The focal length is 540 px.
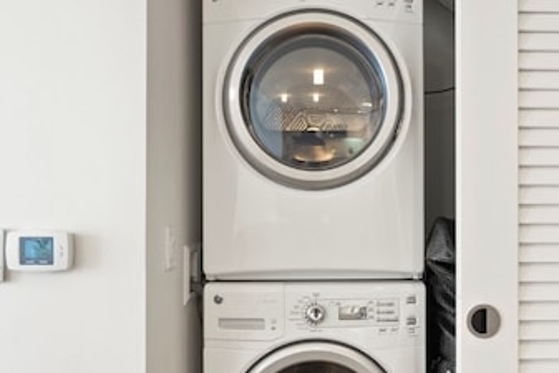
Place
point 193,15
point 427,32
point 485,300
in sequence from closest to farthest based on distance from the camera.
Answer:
point 485,300 → point 193,15 → point 427,32

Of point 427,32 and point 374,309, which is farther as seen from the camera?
point 427,32

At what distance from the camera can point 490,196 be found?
1.22m

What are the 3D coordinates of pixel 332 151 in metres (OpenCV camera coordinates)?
(0.16, -0.10, 1.55)

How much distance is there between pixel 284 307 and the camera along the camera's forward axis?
1.49m

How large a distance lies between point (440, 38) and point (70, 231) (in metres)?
1.61

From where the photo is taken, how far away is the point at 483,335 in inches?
47.4

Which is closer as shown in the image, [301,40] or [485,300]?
[485,300]

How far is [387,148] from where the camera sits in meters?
1.50

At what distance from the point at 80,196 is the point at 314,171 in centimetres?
60

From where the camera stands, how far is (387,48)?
59.7 inches

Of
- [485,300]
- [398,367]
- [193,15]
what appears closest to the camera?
[485,300]

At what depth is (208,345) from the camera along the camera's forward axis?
1.50 meters

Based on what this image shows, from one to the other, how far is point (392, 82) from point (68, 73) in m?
0.81

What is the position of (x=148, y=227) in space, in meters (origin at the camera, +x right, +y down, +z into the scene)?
(-0.30, 0.10, 1.27)

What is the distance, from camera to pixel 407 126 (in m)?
1.49

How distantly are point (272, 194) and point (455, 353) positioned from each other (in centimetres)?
65

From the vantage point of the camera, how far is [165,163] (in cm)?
141

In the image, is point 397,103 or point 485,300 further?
point 397,103

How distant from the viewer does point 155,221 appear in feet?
4.35

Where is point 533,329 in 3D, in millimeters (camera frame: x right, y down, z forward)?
(601, 337, 1204)

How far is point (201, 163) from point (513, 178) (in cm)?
95

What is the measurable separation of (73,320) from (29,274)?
147 mm
